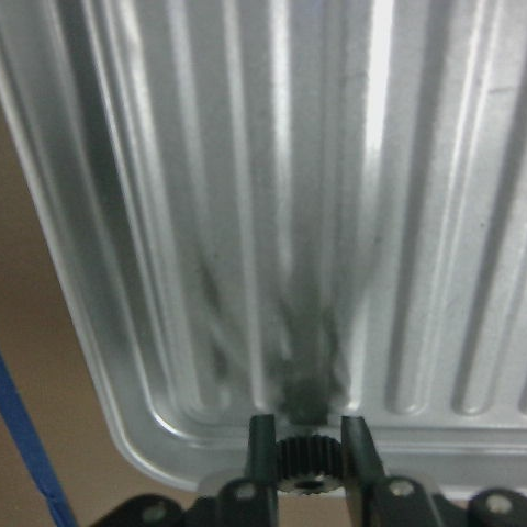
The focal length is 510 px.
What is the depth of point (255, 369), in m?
0.155
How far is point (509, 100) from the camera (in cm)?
10.7
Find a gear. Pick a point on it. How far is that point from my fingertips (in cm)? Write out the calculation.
Where the fingertips would meet: at (307, 447), depth: about 16.0 cm
Gear: at (310, 469), depth: about 14.1 cm
Ahead = object depth - fingertip depth = 14.1 - 16.0 = -1.9 cm
Right of the fingertips: about -0.1 cm
Down from the fingertips: about -0.1 cm
Total distance = sqrt(ahead^2 + right^2 + down^2) = sqrt((-1.9)^2 + (-0.1)^2 + (-0.1)^2) = 1.9 cm
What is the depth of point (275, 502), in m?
0.114
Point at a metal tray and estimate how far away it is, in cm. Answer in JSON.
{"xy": [317, 211], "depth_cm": 12.4}
